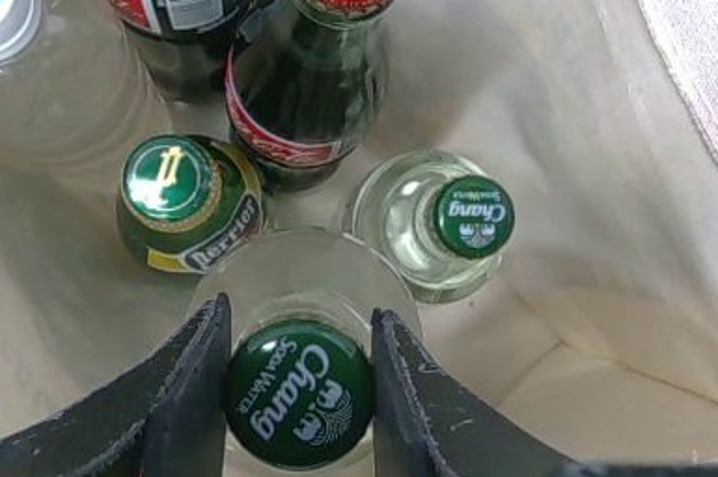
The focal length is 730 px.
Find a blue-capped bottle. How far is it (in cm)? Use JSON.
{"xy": [32, 58], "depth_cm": 21.4}
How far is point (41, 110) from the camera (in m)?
0.234
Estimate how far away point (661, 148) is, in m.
0.209
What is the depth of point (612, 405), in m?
0.314
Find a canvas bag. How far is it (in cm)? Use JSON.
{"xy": [584, 45], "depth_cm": 21.7}
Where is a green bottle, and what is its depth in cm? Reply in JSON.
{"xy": [191, 198], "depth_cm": 20.6}
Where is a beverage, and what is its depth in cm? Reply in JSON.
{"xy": [426, 211], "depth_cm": 25.0}
